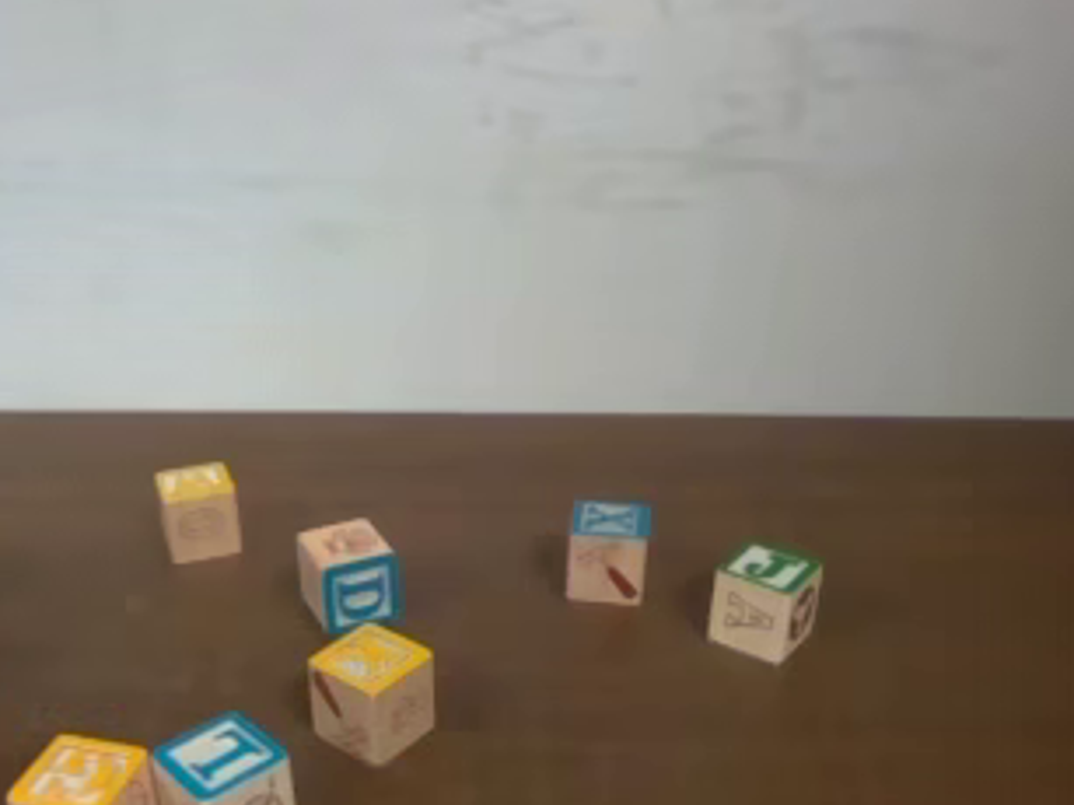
Operator: Along the viewing direction, how far away is the yellow-faced cube at (372, 705)?
Robot: In camera coordinates, the yellow-faced cube at (372, 705) has a depth of 36.6cm.
Operator: Does the yellow-faced cube at (372, 705) surpass 7cm in width? True or false?
Robot: False
